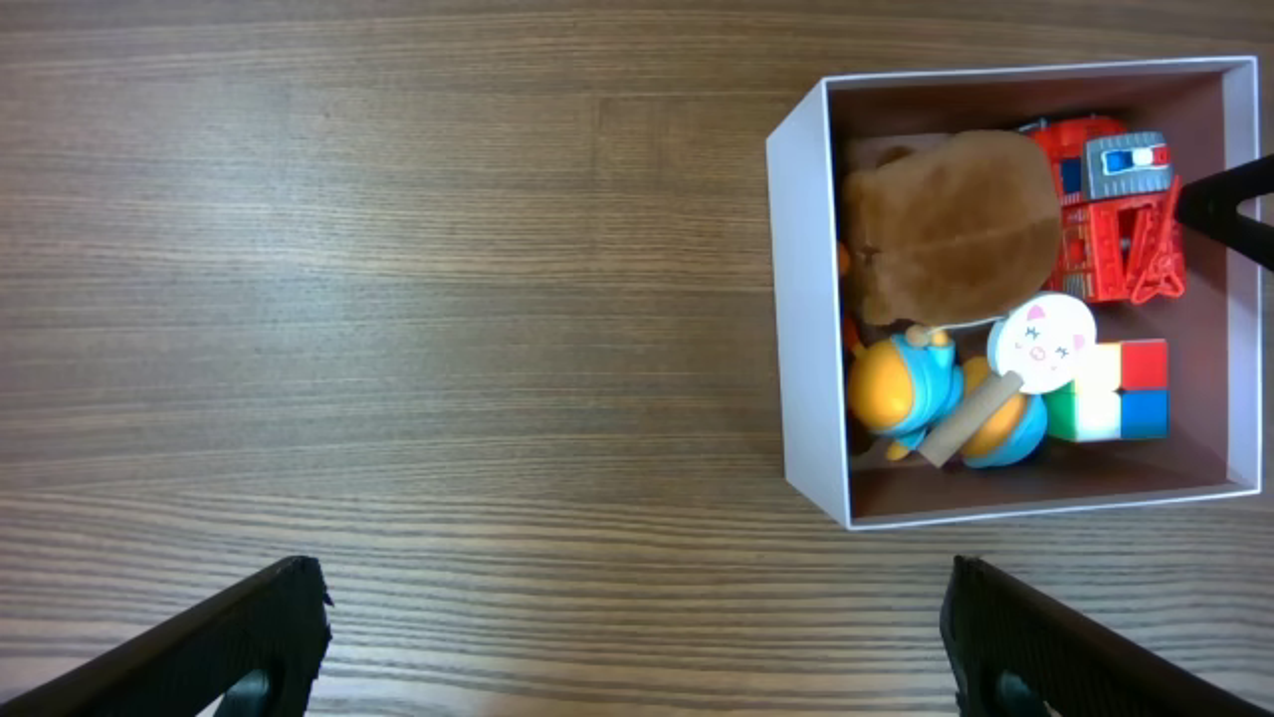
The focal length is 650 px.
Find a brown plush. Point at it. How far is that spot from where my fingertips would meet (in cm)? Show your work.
Where the fingertips would meet: pixel (632, 588), depth ~ 9.5 cm
Brown plush: pixel (952, 212), depth ~ 28.6 cm
Ahead = object depth - fingertip depth = 28.6 - 9.5 = 19.1 cm
Right of the fingertips ~ 14.0 cm
Down from the fingertips ~ -9.9 cm
Straight-line distance = sqrt(ahead**2 + right**2 + down**2) = sqrt(19.1**2 + 14.0**2 + (-9.9)**2) = 25.7 cm
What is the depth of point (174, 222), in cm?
34.0
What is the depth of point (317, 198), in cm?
34.3
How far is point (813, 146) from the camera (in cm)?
27.8
